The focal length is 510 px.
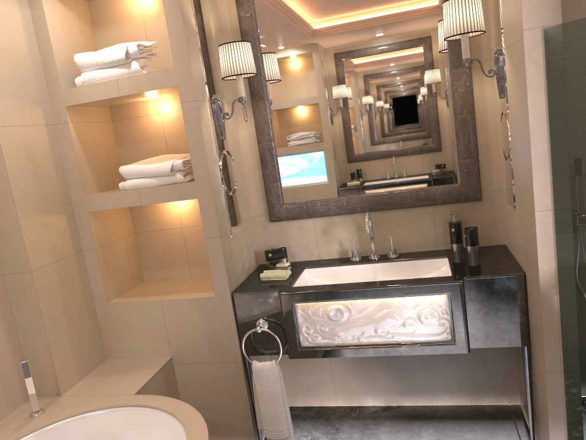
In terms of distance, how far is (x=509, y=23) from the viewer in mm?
1959

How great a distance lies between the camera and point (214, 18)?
2635mm

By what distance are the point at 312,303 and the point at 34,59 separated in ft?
5.72

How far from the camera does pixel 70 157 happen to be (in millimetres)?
2514

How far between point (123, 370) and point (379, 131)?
1.77 metres

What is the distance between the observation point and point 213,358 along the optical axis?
8.39 ft

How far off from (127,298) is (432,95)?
1.88m

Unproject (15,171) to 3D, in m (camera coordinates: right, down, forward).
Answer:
(-1.21, -0.21, 2.22)

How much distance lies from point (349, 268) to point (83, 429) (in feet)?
4.75

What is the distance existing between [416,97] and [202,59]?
1.07 meters

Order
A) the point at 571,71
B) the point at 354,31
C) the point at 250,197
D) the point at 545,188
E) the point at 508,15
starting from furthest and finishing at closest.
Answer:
the point at 571,71 > the point at 250,197 > the point at 354,31 > the point at 508,15 > the point at 545,188

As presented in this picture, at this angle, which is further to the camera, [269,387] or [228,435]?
[228,435]

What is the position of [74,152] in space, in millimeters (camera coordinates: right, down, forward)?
(-1080, -335, 2505)

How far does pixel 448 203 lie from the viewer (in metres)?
2.60

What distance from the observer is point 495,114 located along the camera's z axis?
2494 mm

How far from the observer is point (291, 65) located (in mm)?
2651

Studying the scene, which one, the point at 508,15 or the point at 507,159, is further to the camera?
the point at 507,159

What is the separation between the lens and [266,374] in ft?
7.89

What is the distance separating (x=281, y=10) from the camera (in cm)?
261

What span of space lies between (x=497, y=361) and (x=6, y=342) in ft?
7.85

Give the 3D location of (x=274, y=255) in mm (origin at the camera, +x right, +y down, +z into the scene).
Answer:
(-99, 193, 2781)

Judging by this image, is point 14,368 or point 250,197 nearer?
point 14,368

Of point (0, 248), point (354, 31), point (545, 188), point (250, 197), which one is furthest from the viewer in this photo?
point (250, 197)
